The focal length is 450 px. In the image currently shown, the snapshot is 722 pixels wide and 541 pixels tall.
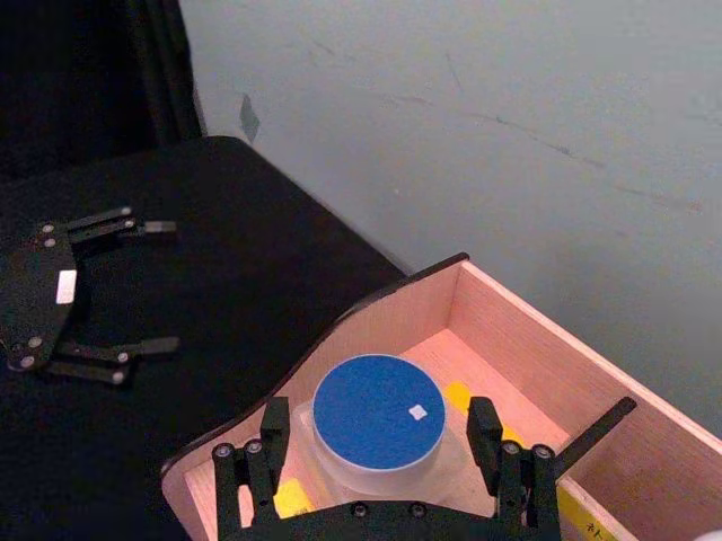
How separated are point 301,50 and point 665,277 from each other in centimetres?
40.2

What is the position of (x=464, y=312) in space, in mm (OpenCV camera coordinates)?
(63, 25, 266)

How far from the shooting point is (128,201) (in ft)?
1.83

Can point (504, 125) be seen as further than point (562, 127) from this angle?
Yes

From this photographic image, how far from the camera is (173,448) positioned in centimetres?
30.8

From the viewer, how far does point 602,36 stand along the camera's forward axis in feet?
0.76

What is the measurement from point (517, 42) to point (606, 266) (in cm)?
15.1

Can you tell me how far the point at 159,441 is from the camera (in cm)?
31.2

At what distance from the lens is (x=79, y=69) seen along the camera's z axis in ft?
2.28

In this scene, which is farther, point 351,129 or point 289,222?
point 289,222

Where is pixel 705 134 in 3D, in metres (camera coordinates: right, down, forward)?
(0.167, -0.066, 0.212)

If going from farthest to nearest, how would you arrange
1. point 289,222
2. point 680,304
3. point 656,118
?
point 289,222 > point 680,304 > point 656,118

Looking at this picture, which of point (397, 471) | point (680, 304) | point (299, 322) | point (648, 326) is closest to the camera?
point (397, 471)

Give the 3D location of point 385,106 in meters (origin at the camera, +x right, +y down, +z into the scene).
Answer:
(0.024, -0.148, 0.397)

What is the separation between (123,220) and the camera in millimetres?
267

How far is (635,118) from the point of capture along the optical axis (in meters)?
0.23

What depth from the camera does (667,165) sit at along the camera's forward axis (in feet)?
0.76

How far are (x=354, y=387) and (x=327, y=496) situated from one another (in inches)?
2.42

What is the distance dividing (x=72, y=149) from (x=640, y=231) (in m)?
0.83

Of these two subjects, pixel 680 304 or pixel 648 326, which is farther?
pixel 648 326

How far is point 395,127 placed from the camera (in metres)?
0.40

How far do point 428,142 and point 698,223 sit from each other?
0.665 ft

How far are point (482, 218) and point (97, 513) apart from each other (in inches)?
13.18
